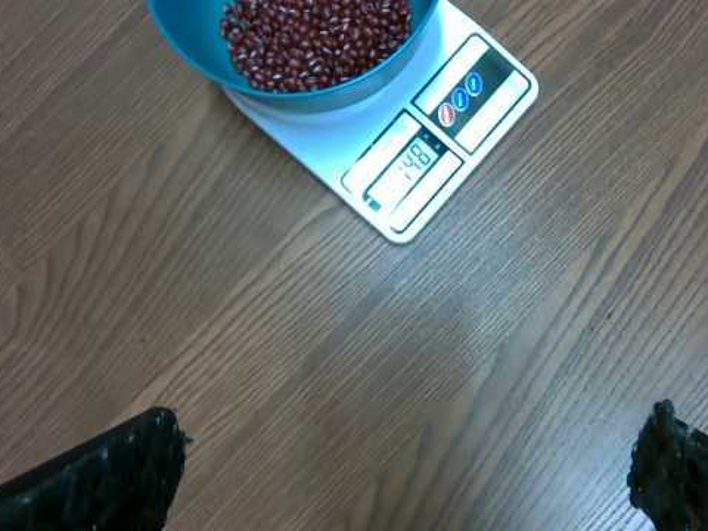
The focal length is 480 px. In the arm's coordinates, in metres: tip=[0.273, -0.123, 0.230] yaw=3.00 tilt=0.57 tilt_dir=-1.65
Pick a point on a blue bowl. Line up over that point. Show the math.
Blue bowl: pixel (199, 22)
Where the gripper would land: (428, 356)
Offset right in the picture ~ -0.140 m
Offset up in the picture ~ 0.200 m
Picture right, in the arm's axes = (cos(yaw), sin(yaw)) = (cos(3.00), sin(3.00)) = (-0.990, 0.141)
Picture up, in the arm's axes = (-sin(yaw), cos(yaw)) = (-0.141, -0.990)
Move = offset right * picture right + offset up * picture up = -0.140 * (-0.990, 0.141) + 0.200 * (-0.141, -0.990) = (0.110, -0.218) m
Target = tip + move = (0.273, -0.123) + (0.110, -0.218) = (0.383, -0.341) m
Length of the move = sqrt(0.110**2 + (-0.218)**2) = 0.244 m
Lined up to begin with (within 0.02 m)? 0.244 >= 0.02, so no
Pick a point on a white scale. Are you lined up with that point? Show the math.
White scale: pixel (393, 149)
Where the gripper would land: (428, 356)
Offset right in the picture ~ -0.025 m
Offset up in the picture ~ 0.138 m
Picture right, in the arm's axes = (cos(yaw), sin(yaw)) = (cos(3.00), sin(3.00)) = (-0.990, 0.141)
Picture up, in the arm's axes = (-sin(yaw), cos(yaw)) = (-0.141, -0.990)
Move = offset right * picture right + offset up * picture up = -0.025 * (-0.990, 0.141) + 0.138 * (-0.141, -0.990) = (0.005, -0.140) m
Target = tip + move = (0.273, -0.123) + (0.005, -0.140) = (0.278, -0.263) m
Length of the move = sqrt(0.005**2 + (-0.140)**2) = 0.140 m
Lined up (within 0.02 m)? 0.140 >= 0.02, so no
